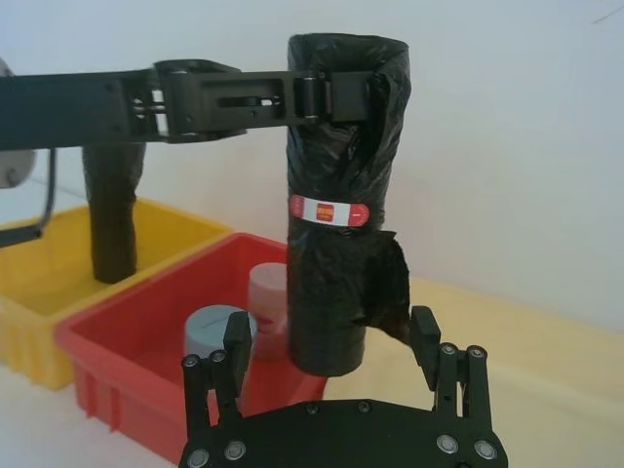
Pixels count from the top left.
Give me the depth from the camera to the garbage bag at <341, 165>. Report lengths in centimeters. ~14.9 centimeters.
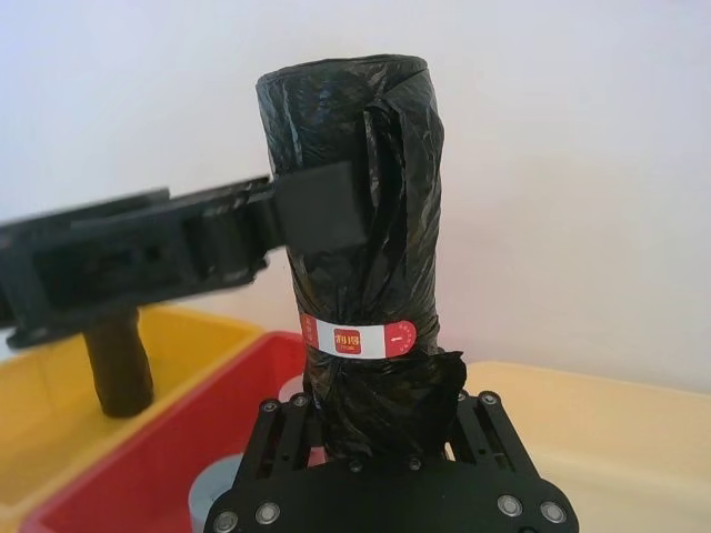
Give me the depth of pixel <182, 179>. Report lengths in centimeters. ~49.9 centimeters.
